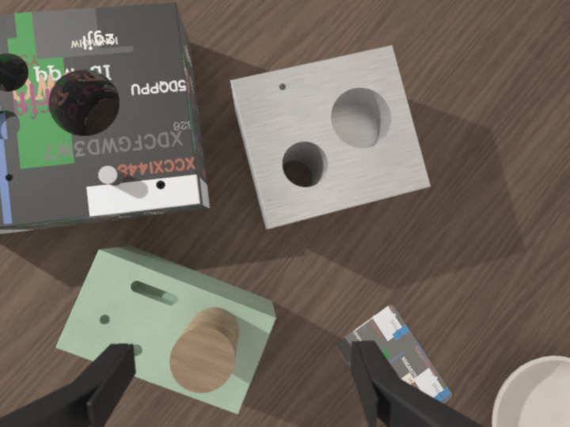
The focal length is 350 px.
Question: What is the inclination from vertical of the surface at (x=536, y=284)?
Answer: Approx. 90 deg

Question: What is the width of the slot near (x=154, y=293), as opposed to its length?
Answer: Approx. 7 mm

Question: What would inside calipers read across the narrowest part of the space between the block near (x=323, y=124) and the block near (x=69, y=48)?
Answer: Approx. 28 mm

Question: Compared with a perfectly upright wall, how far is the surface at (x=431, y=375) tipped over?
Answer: Approx. 90 deg

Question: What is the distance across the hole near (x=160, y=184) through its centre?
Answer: Approx. 6 mm

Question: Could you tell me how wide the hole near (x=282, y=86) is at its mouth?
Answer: Approx. 4 mm

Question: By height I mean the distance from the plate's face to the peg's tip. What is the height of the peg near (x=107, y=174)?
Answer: Approx. 10 mm

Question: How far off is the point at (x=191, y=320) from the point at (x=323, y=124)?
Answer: Approx. 136 mm

